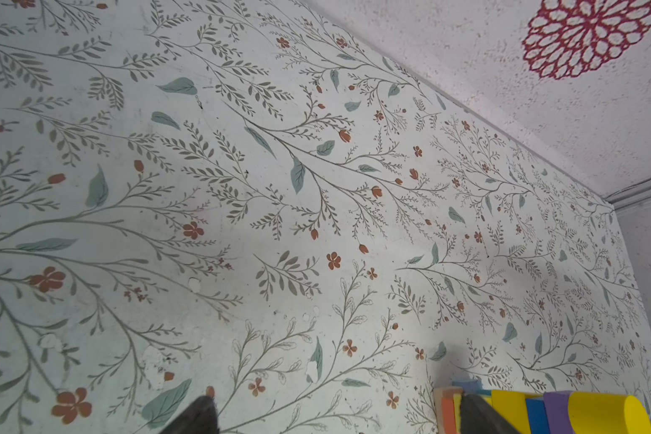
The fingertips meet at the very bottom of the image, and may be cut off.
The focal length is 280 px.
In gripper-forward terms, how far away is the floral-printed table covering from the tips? The floral-printed table covering is 17.8 centimeters ahead.
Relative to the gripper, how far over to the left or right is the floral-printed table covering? 7.8 centimeters to the left or so.
